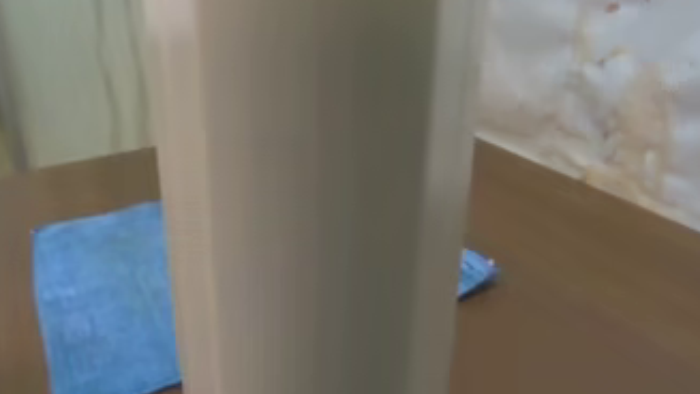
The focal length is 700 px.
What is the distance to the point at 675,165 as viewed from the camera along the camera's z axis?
0.575 metres

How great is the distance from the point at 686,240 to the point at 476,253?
0.537ft

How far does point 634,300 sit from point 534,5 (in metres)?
0.333

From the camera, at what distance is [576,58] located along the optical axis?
655 millimetres

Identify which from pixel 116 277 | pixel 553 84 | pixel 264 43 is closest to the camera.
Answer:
pixel 264 43

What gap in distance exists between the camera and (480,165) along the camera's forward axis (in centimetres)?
72.5

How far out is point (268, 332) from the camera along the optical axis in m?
0.059

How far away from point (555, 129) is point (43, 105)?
109.4cm

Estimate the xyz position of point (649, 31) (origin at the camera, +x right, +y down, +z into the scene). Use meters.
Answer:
(0.236, -0.130, 0.580)

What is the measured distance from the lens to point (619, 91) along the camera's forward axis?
61.5 centimetres

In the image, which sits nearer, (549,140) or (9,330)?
(9,330)

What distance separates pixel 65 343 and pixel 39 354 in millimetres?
18

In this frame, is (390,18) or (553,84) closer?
(390,18)

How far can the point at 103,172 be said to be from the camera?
0.783 meters

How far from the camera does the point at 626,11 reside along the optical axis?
596mm

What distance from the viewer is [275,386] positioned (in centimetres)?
6.1

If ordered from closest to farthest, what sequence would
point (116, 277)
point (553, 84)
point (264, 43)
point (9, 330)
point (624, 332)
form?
point (264, 43) < point (624, 332) < point (9, 330) < point (116, 277) < point (553, 84)

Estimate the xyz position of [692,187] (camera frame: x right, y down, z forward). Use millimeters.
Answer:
(266, -6, 564)

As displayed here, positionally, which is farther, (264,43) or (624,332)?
(624,332)

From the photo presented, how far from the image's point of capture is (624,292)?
48.3 centimetres

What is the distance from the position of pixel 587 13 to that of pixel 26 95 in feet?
3.732

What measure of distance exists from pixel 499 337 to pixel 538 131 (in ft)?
1.067

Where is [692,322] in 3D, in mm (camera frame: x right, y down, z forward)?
(213, 79, 446)
